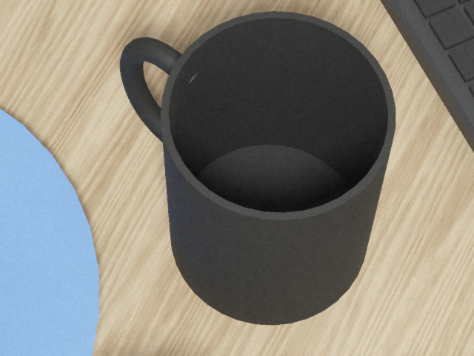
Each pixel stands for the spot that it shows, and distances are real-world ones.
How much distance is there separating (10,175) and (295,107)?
0.131m

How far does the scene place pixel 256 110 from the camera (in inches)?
24.93

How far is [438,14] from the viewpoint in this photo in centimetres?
68.4

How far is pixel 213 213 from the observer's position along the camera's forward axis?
1.772 ft

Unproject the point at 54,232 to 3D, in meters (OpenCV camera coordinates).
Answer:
(-0.080, 0.024, 0.635)

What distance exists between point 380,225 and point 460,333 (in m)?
0.061

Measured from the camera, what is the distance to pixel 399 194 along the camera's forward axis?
0.659 metres

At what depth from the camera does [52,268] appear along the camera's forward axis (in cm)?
62.8

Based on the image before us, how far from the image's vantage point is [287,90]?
2.024 feet

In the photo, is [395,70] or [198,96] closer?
[198,96]

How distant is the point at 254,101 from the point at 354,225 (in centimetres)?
9.0

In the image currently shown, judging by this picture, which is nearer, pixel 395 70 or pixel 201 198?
pixel 201 198

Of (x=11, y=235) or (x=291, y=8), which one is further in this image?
(x=291, y=8)

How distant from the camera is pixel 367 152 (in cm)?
60.5

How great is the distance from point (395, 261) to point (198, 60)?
0.142 meters

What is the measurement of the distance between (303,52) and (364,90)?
0.030 meters

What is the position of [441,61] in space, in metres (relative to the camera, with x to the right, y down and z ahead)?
(0.095, -0.054, 0.673)

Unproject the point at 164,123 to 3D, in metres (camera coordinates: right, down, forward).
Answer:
(-0.027, -0.020, 0.544)

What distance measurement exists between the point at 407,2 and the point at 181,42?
11.0cm

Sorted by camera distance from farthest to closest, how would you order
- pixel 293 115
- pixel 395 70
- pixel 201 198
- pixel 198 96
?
pixel 395 70
pixel 293 115
pixel 198 96
pixel 201 198

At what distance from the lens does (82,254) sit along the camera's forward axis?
628 millimetres

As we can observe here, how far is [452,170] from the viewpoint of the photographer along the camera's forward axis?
664mm

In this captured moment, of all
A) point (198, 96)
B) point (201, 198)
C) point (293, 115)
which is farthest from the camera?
point (293, 115)
